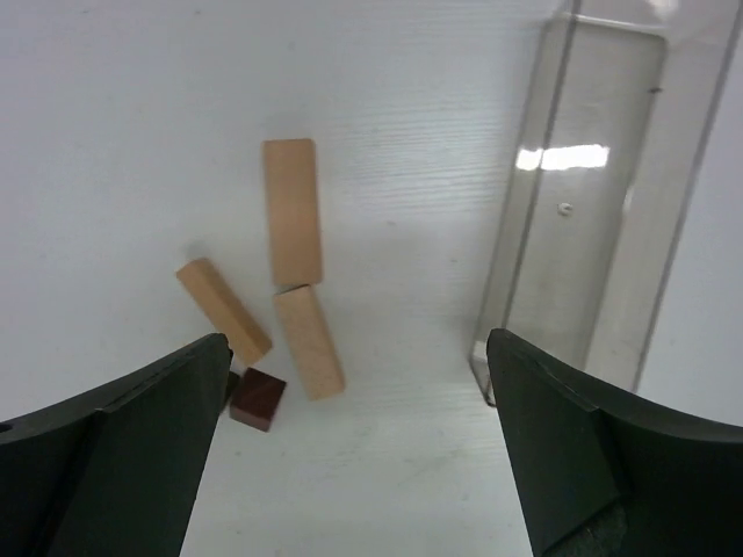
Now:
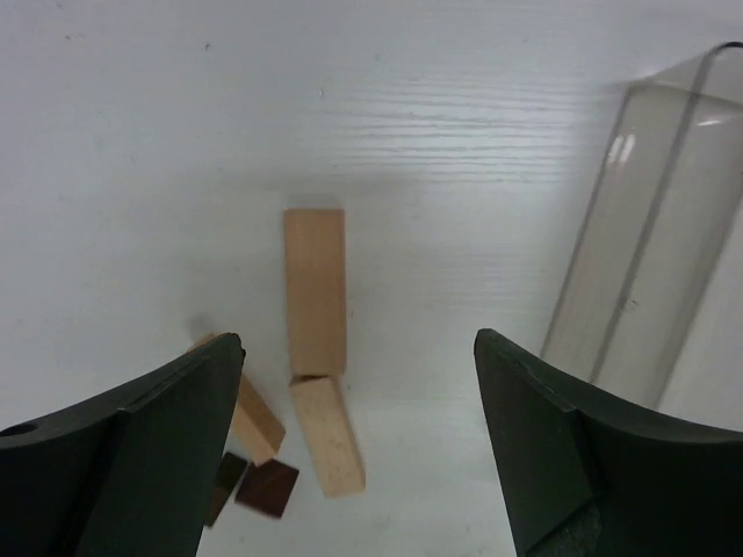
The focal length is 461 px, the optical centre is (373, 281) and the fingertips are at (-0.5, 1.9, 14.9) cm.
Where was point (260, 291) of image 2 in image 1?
[245, 215]
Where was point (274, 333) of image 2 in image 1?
[258, 249]
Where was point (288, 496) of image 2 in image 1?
[276, 404]
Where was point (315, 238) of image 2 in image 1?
[289, 164]
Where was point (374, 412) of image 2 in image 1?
[348, 318]
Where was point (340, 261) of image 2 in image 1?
[313, 187]
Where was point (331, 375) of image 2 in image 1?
[310, 284]
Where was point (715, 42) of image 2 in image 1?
out of view
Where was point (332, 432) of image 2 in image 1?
[312, 339]
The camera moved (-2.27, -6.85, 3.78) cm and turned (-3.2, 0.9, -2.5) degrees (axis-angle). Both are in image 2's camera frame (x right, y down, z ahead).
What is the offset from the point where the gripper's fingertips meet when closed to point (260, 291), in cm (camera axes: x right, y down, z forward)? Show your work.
Same point in image 1: (245, 215)
Lens distortion: small
With the camera's turn undone = (245, 215) rotated by (3.2, -0.9, 2.5) degrees = (239, 182)
Parallax in y = 182 - 291 = -109 px
Pixels from centre = 182 - 281 = -99 px
Depth = (focal length * move down - pixels from centre * move ahead) / parallax = (461 * (-6.85) - (-99) * 3.78) / (-109) = (-3157.85 - (-374.22)) / (-109) = -2783.63 / (-109) = 25.5 cm
Right of the camera = (x - centre x) * depth / focal length = (260 - 373) * 25.5 / 461 = -6.3 cm
Down from the camera = (y - centre y) * depth / focal length = (291 - 281) * 25.5 / 461 = 0.6 cm
Offset = (right, down, depth) - fingertips = (-6.3, 0.6, 25.5) - (-0.5, 1.9, 14.9) = (-5.8, -1.3, 10.6) cm
Between the fingers? no
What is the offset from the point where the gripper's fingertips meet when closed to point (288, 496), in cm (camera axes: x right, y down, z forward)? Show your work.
Same point in image 1: (276, 404)
Lens distortion: small
With the camera's turn undone = (276, 404) rotated by (3.2, -0.9, 2.5) degrees = (265, 373)
Parallax in y = 373 - 496 = -123 px
Pixels from centre = 373 - 281 = 92 px
Depth = (focal length * move down - pixels from centre * move ahead) / parallax = (461 * (-6.85) - 92 * 3.78) / (-123) = (-3157.85 - 347.76) / (-123) = -3505.61 / (-123) = 28.5 cm
Right of the camera = (x - centre x) * depth / focal length = (288 - 373) * 28.5 / 461 = -5.3 cm
Down from the camera = (y - centre y) * depth / focal length = (496 - 281) * 28.5 / 461 = 13.3 cm
Offset = (right, down, depth) - fingertips = (-5.3, 13.3, 28.5) - (-0.5, 1.9, 14.9) = (-4.8, 11.4, 13.6) cm
Between the fingers? no
